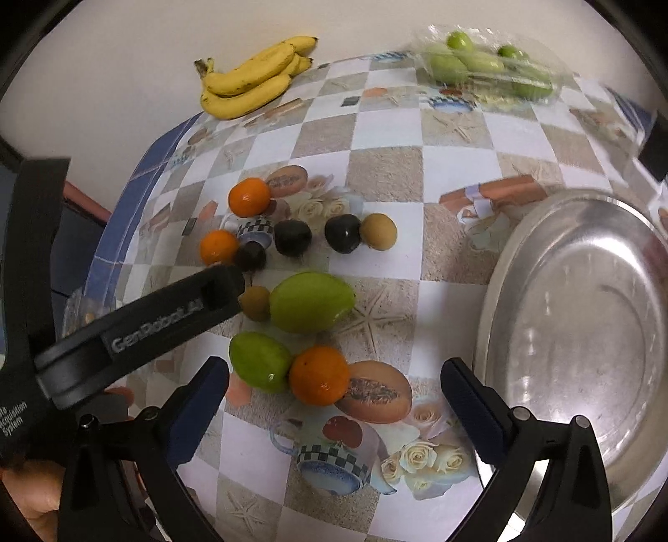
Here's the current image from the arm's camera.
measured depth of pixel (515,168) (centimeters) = 16
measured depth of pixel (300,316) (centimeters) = 15
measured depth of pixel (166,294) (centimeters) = 7
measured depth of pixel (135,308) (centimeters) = 6
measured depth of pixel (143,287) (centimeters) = 28
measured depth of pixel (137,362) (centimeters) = 6
